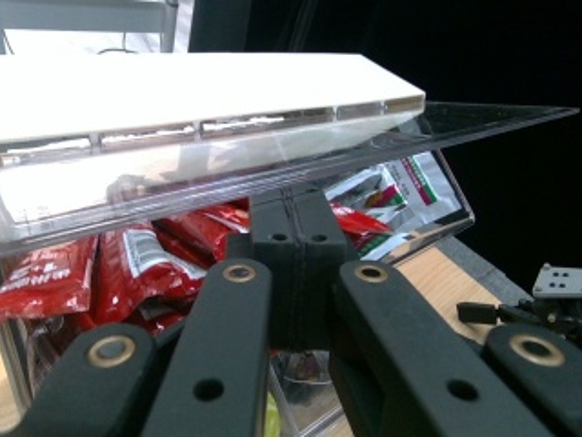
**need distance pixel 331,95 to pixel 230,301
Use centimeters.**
I'd say 18.7 centimeters.

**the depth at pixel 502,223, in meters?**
About 1.299 meters.

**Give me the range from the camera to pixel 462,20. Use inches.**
46.5 inches from the camera.

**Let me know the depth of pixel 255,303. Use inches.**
Roughly 2.7 inches from the viewpoint.

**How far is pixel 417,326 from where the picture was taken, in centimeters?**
I'd estimate 6.4 centimeters.

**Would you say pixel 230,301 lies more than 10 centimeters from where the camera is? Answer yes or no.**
no

